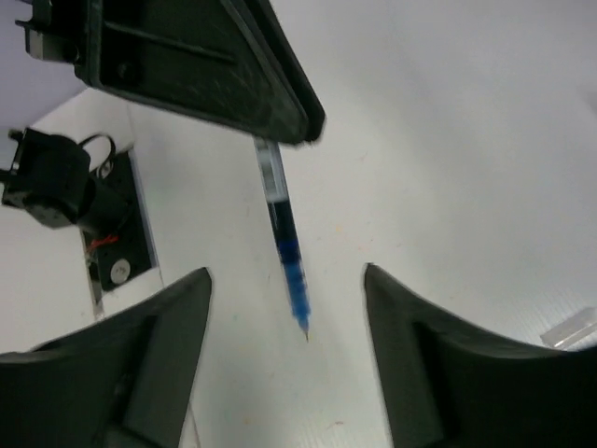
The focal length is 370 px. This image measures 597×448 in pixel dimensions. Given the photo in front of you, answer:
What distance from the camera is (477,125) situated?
35.9 centimetres

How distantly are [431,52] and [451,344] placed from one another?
41.6 cm

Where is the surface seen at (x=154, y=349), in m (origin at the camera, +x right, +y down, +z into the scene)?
(-0.036, 0.030, 0.091)

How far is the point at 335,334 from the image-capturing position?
1.115 feet

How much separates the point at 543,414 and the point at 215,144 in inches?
18.57

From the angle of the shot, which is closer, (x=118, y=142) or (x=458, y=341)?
(x=458, y=341)

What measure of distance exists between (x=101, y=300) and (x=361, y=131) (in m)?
0.375

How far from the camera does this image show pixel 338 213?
1.249 ft

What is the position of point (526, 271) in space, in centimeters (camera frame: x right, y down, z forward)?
(18.7, 3.7, 30.1)

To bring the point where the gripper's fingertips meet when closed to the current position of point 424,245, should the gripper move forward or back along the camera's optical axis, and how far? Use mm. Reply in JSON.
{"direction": "forward", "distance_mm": 189}

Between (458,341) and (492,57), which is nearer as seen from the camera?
(458,341)

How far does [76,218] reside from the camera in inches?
16.36

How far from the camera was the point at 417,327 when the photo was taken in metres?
0.085

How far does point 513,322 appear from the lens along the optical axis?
0.292 m

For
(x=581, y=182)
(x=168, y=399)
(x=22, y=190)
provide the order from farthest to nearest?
(x=22, y=190)
(x=581, y=182)
(x=168, y=399)

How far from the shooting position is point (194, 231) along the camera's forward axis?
44.1 centimetres

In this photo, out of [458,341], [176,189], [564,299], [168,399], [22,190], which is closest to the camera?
[458,341]

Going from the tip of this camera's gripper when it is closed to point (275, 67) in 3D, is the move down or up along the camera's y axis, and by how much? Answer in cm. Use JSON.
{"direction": "up", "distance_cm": 7.7}

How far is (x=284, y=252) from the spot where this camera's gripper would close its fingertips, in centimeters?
1.1

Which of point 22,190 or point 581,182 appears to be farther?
point 22,190

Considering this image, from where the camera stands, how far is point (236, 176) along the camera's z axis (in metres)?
0.445

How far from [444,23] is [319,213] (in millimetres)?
260

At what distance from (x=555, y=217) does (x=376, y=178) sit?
0.160 m

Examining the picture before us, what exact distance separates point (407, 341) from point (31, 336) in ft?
1.833

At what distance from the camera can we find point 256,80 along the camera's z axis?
0.427ft

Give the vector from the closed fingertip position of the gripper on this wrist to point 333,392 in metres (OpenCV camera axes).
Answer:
(0.034, 0.127, 0.174)

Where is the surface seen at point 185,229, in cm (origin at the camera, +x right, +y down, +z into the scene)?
(-13.9, 0.3, 44.6)
